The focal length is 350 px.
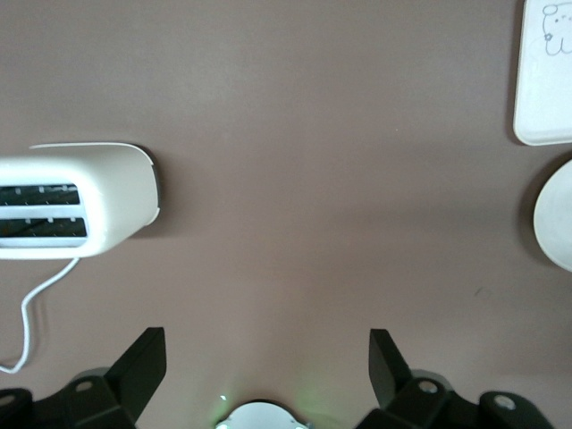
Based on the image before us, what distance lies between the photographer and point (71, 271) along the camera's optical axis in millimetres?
624

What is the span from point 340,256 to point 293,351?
0.21m

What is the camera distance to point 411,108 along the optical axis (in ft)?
1.68

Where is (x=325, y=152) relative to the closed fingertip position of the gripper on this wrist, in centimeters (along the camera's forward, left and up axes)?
(37.4, -6.8, 16.5)

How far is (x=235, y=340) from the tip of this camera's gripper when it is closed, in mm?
522

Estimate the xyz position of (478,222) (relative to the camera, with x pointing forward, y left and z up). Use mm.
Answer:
(560, -308, -8)

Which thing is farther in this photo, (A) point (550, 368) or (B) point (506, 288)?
(A) point (550, 368)

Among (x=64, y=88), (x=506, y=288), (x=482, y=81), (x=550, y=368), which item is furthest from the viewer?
(x=550, y=368)

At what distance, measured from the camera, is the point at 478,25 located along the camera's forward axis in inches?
18.73

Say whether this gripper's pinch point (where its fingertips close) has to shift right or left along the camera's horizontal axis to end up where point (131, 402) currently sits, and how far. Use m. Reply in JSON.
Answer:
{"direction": "left", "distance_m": 0.045}

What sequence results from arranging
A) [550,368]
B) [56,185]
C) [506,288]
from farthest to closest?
[550,368] > [506,288] > [56,185]

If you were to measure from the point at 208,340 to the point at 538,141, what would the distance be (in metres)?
0.64

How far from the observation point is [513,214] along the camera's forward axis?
0.55 metres

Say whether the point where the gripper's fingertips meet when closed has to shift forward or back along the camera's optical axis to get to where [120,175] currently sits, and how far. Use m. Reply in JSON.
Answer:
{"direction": "forward", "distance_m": 0.285}

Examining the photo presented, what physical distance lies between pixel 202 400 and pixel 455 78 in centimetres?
73.5

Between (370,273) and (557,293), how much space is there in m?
0.32

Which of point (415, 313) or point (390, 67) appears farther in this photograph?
point (415, 313)

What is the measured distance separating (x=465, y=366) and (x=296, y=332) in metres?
0.32

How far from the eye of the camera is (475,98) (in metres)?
0.50

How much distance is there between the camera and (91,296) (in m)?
0.64

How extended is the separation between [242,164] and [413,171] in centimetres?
26.8

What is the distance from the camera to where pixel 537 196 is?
54.2 cm

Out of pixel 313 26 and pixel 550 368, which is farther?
pixel 550 368

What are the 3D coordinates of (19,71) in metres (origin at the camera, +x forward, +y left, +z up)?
(0.525, 0.412, 0.224)

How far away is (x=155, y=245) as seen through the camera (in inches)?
23.62

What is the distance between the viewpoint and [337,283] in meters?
0.60

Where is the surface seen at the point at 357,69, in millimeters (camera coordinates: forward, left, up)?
(500, -100, 216)
